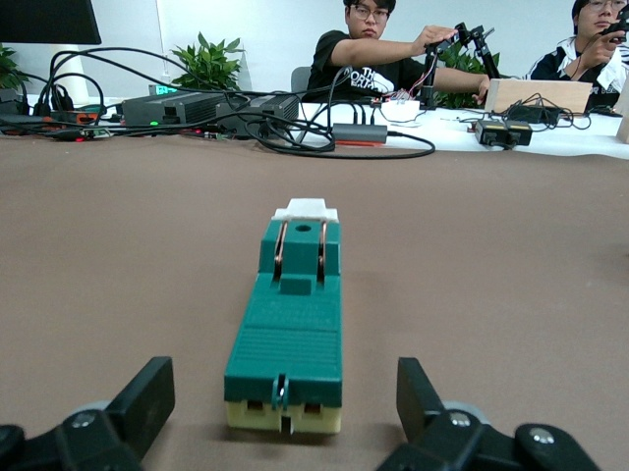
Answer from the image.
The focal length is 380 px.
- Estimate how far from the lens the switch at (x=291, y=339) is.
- In this image, the depth of the switch at (x=291, y=339) is roughly 15.3 cm.
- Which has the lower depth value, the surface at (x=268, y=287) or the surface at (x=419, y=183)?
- In the depth comparison of the surface at (x=268, y=287) and the surface at (x=419, y=183), the closer one is the surface at (x=268, y=287).
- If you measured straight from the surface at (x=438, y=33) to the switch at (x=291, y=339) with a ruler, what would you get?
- Taking depth into account, the surface at (x=438, y=33) and the switch at (x=291, y=339) are 137.9 cm apart.
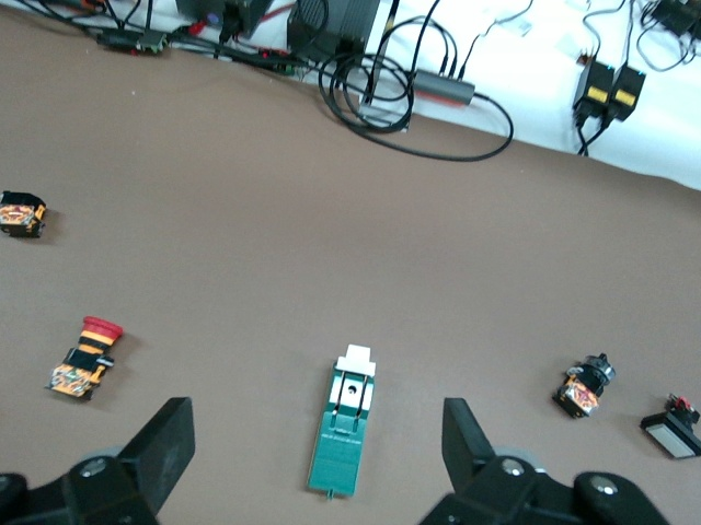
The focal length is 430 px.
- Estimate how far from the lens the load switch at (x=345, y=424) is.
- In this image, the depth of the load switch at (x=345, y=424) is roughly 40.4 cm.
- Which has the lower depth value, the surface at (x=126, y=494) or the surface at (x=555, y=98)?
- In the depth comparison of the surface at (x=126, y=494) and the surface at (x=555, y=98), the closer one is the surface at (x=126, y=494).
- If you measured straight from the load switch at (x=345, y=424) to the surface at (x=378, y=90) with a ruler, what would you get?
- Taking depth into account, the load switch at (x=345, y=424) and the surface at (x=378, y=90) are 48.7 cm apart.
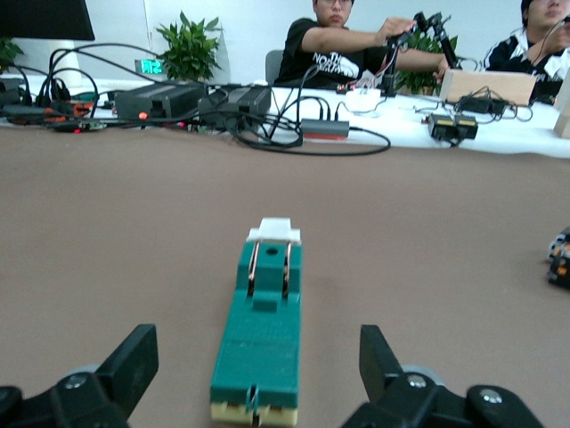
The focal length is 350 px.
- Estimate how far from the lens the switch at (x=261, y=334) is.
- In this image, the depth of the switch at (x=261, y=334) is roughly 19.1 cm.
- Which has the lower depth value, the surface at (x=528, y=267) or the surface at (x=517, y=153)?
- In the depth comparison of the surface at (x=528, y=267) and the surface at (x=517, y=153), the closer one is the surface at (x=528, y=267).
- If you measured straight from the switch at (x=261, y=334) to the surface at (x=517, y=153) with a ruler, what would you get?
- Taking depth into account, the switch at (x=261, y=334) and the surface at (x=517, y=153) are 62.6 cm apart.
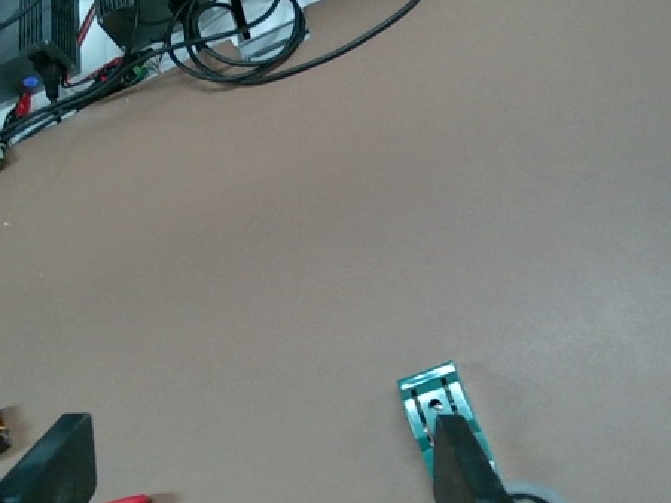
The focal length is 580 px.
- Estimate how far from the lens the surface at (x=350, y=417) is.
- In this image, the depth of the surface at (x=350, y=417) is roughly 44.2 cm.
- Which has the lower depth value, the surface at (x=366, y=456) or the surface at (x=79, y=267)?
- In the depth comparison of the surface at (x=366, y=456) and the surface at (x=79, y=267), the closer one is the surface at (x=366, y=456).
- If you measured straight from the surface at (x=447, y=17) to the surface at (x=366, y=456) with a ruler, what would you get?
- Taking depth into account, the surface at (x=447, y=17) and the surface at (x=366, y=456) are 40.2 cm apart.
